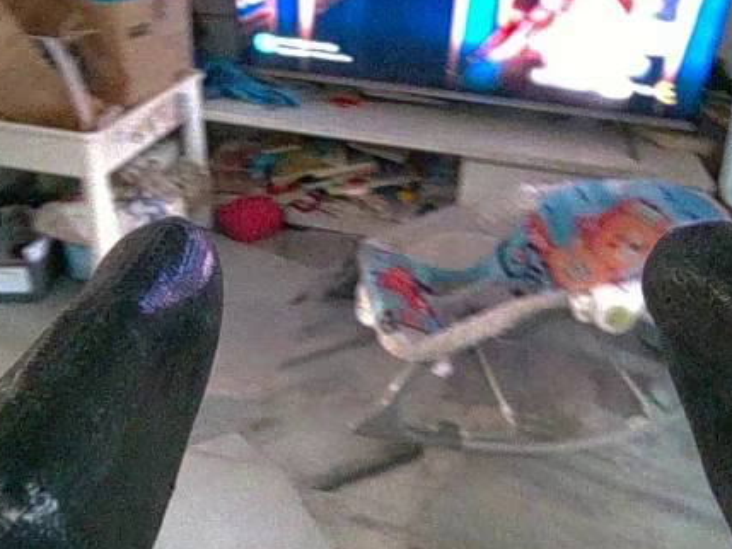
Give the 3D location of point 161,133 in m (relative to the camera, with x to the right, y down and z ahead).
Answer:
(-0.424, -0.293, 1.430)

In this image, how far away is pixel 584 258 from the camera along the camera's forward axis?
1.24m

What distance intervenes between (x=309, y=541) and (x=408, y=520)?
144 millimetres

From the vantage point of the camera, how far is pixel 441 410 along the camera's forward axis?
1.19 metres

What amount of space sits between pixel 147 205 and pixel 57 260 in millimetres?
228

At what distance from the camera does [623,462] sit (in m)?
1.13

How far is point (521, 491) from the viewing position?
1074 mm

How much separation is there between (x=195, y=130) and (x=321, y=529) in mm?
949

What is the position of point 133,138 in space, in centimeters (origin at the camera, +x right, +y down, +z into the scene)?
(-44.4, -26.1, 132.1)

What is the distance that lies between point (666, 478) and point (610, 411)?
0.488 feet

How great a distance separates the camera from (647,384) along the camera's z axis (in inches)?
49.23

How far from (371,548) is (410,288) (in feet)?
1.39

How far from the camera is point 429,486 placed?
3.529 feet

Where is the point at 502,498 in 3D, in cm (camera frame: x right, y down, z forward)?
(20.5, 33.6, 106.0)

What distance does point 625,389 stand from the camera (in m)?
1.27

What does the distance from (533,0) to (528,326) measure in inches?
32.07

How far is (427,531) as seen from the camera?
1013 millimetres

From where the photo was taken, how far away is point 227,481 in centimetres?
106.7
